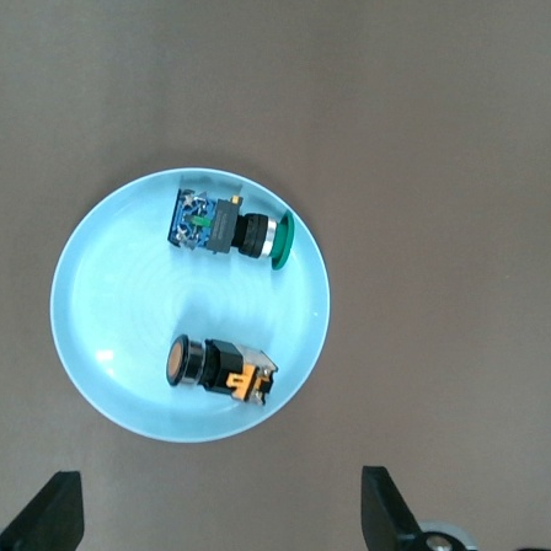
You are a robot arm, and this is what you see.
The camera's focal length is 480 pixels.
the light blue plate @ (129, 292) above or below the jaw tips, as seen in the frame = above
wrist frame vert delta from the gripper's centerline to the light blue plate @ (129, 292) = 5.4 cm up
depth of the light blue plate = 32.1 cm
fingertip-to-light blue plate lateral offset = 7.4 cm left
